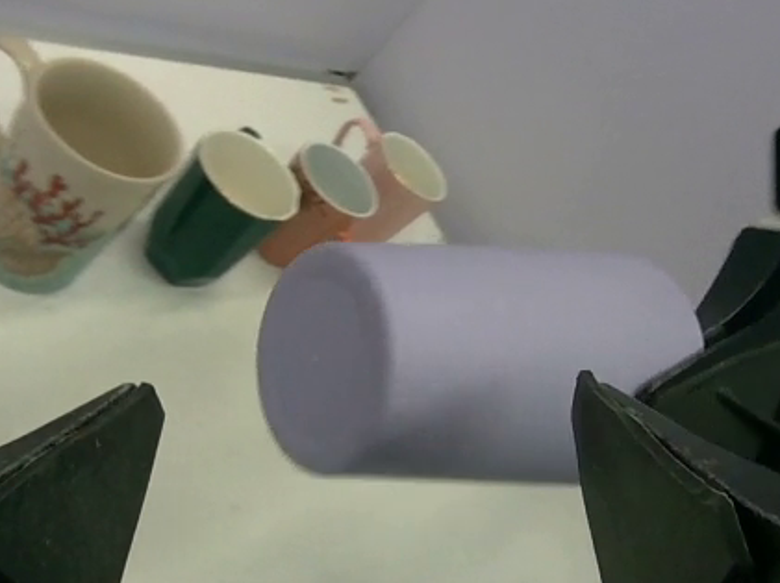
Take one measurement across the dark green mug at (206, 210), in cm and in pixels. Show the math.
Real span ~ 12.5 cm
Edge pixels: (150, 259), (274, 153)
Span in pixels = sqrt((274 - 150)**2 + (259 - 153)**2) = 163 px
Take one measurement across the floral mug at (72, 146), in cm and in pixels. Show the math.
Real span ~ 13.0 cm
Edge pixels: (67, 60), (81, 269)
Span in pixels = sqrt((81 - 67)**2 + (269 - 60)**2) = 209 px
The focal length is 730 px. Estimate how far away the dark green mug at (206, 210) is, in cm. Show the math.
Depth = focal length * real span / span in pixels = 730 * 12.5 / 163 = 56.0 cm
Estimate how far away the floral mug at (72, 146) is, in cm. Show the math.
Depth = focal length * real span / span in pixels = 730 * 13.0 / 209 = 45.4 cm
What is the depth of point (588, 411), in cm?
13.6
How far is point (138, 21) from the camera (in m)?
0.718
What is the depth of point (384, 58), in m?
1.000
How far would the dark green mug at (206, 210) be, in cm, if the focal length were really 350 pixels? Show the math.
Depth = focal length * real span / span in pixels = 350 * 12.5 / 163 = 26.8 cm
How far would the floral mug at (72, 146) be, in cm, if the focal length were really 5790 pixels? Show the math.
Depth = focal length * real span / span in pixels = 5790 * 13.0 / 209 = 360.1 cm
